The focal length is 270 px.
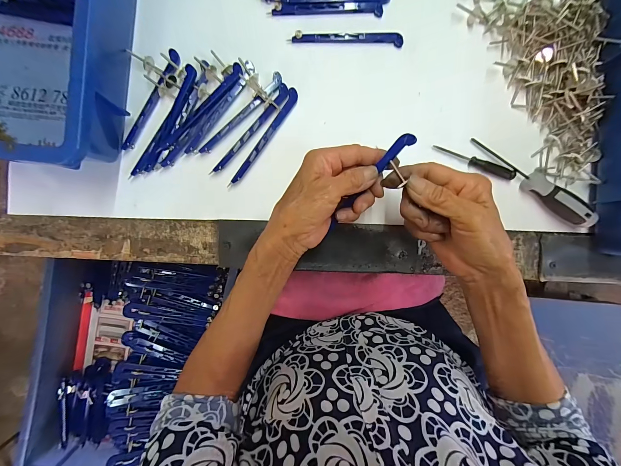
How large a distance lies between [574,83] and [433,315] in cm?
36.5

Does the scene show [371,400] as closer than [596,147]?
Yes

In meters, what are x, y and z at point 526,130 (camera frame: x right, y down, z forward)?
(0.245, -0.116, 0.307)

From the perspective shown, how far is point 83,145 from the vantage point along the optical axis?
0.761 ft

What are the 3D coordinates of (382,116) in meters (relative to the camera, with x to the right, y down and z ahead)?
(0.082, -0.131, 0.305)

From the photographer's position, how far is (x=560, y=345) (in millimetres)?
873

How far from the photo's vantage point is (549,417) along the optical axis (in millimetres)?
246

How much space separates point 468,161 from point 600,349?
3.437 feet

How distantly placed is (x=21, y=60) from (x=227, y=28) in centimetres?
22.3

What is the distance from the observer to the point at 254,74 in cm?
29.6

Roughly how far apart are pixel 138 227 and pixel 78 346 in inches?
13.51

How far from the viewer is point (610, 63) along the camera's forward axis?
28.2 cm

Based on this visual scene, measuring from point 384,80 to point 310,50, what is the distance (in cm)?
8.9

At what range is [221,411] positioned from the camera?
9.63 inches

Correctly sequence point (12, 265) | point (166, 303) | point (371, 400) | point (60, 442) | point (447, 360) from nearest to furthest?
1. point (371, 400)
2. point (447, 360)
3. point (166, 303)
4. point (60, 442)
5. point (12, 265)

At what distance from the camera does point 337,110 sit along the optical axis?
0.996 feet

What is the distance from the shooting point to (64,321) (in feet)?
1.442

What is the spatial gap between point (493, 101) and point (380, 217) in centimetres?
18.8

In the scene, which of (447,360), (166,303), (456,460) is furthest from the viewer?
(166,303)

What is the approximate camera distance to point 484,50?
30.5 cm

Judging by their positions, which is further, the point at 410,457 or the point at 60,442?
the point at 60,442

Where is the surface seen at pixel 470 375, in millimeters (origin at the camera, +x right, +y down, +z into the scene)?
(211, 188, 357)

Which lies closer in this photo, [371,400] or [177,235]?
[371,400]
